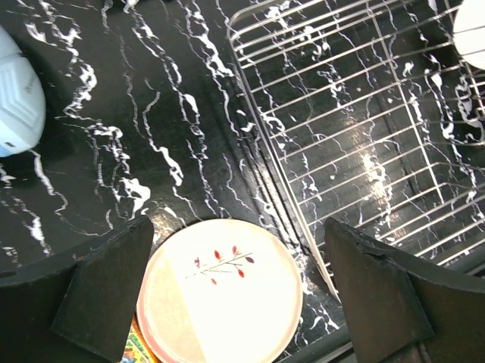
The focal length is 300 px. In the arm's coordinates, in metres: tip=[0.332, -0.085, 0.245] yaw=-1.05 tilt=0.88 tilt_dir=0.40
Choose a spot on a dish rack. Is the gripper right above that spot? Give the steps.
Dish rack: at (364, 98)
Spot straight below the gripper: (216, 199)
Offset right in the picture: about 0.201 m
Offset up in the picture: about 0.139 m
Picture right, in the arm's axes = (cos(yaw), sin(yaw)) = (cos(-1.05), sin(-1.05)) = (0.498, -0.867)
Picture up, in the arm's axes = (-sin(yaw), cos(yaw)) = (0.867, 0.498)
Move = offset right * picture right + offset up * picture up = 0.201 * (0.498, -0.867) + 0.139 * (0.867, 0.498) = (0.221, -0.105) m
Target = tip + move = (0.332, -0.085) + (0.221, -0.105) = (0.553, -0.190) m
Length of the move = sqrt(0.221^2 + (-0.105)^2) = 0.245 m
Lined up (within 0.02 m)? 0.245 >= 0.02, so no
